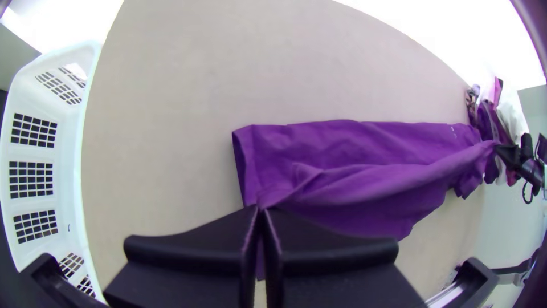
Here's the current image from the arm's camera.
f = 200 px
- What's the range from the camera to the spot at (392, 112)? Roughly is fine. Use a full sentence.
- The spot at (392, 112) appears at a camera distance of 26 centimeters.
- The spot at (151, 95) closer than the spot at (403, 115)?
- yep
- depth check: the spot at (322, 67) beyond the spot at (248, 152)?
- yep
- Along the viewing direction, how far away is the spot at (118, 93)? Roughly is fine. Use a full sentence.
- The distance between the lens and the spot at (118, 93) is 20 centimeters.
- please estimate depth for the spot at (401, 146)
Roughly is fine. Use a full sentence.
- The depth of the spot at (401, 146) is 23 centimeters.
